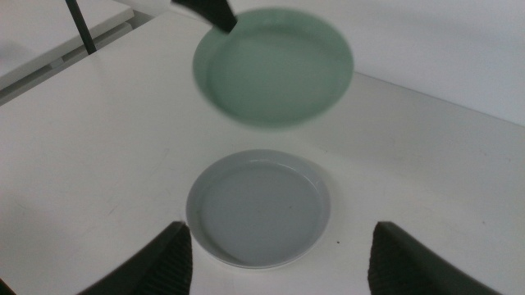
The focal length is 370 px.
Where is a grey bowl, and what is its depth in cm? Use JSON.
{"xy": [258, 204], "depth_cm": 49.1}
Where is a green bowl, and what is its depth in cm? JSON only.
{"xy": [275, 66], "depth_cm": 42.8}
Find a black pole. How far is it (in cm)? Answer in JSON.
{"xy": [80, 24], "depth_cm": 73.2}
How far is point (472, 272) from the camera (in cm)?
42.5
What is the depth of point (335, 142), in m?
0.572
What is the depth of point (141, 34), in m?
0.819
